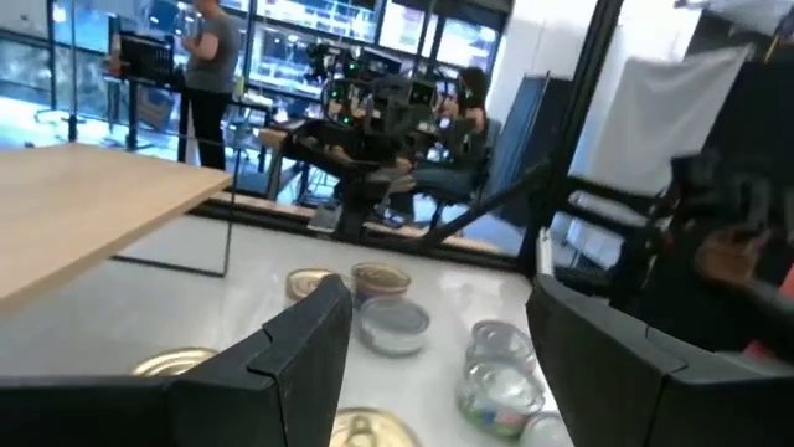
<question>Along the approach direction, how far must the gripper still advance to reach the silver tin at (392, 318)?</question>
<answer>12.9 in</answer>
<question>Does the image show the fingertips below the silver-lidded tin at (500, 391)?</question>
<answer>no</answer>
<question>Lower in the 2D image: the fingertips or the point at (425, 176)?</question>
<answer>the fingertips</answer>
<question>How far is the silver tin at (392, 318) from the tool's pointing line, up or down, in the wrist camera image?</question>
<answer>8.5 in down</answer>
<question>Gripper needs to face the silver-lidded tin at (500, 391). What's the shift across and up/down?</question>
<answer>3.5 in to the right, 9.2 in down</answer>
